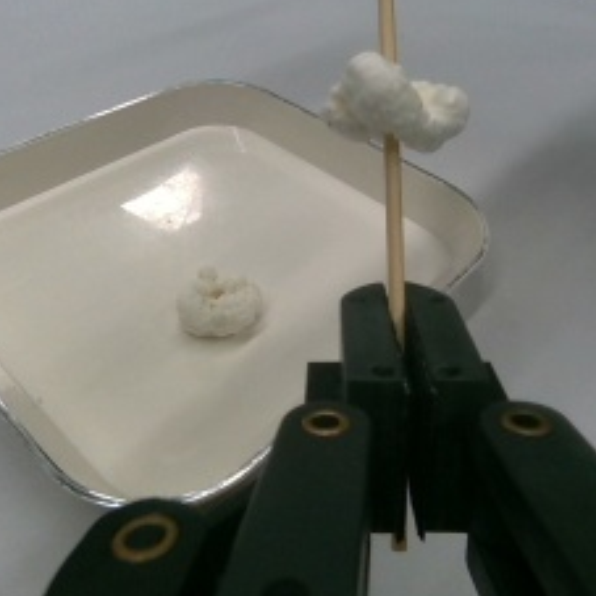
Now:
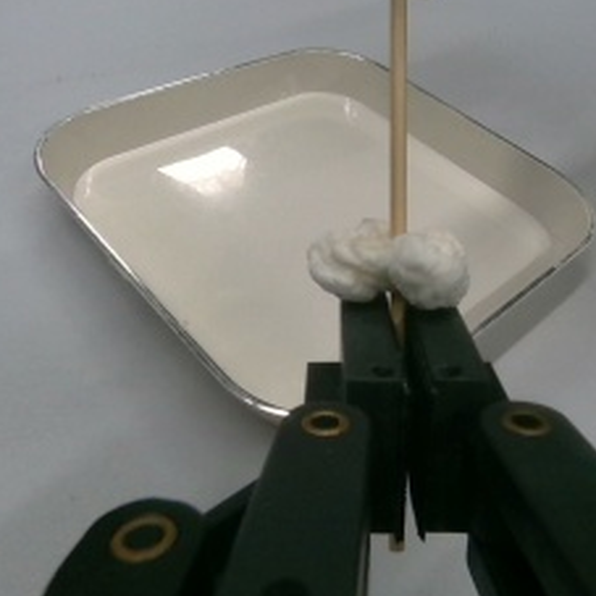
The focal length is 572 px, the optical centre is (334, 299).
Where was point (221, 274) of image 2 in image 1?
[89, 340]
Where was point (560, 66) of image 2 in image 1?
[469, 70]
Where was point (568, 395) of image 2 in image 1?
hidden
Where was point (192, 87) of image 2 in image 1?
[62, 137]
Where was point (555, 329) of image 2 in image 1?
hidden
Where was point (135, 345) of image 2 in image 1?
out of view
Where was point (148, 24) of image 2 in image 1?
[32, 72]
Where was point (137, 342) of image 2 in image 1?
out of view
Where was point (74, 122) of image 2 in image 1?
out of view
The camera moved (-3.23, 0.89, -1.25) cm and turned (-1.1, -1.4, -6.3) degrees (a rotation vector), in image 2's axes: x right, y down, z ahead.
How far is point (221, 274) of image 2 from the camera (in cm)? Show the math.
Match in image 1: (89, 340)
Lens distortion: small
With the camera's turn undone = (89, 340) rotated by (1.1, 1.4, 6.3) degrees = (103, 303)
Parallax in x = 103 - 221 = -118 px
Pixels from centre = 103 - 334 = -231 px
Depth = (focal length · move right - pixels from centre · move ahead) / parallax = (572 · (-3.23) - (-231) · (-1.25)) / (-118) = (-1847.56 - 288.75) / (-118) = -2136.31 / (-118) = 18.1 cm
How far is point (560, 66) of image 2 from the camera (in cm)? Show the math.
Match in image 1: (469, 70)
Lens distortion: small
With the camera's turn undone = (469, 70) rotated by (1.1, 1.4, 6.3) degrees = (510, 73)
Parallax in x = 510 - 560 = -50 px
Pixels from centre = 510 - 334 = 176 px
Depth = (focal length · move right - pixels from centre · move ahead) / parallax = (572 · (-3.23) - 176 · (-1.25)) / (-50) = (-1847.56 - (-220)) / (-50) = -1627.56 / (-50) = 32.6 cm
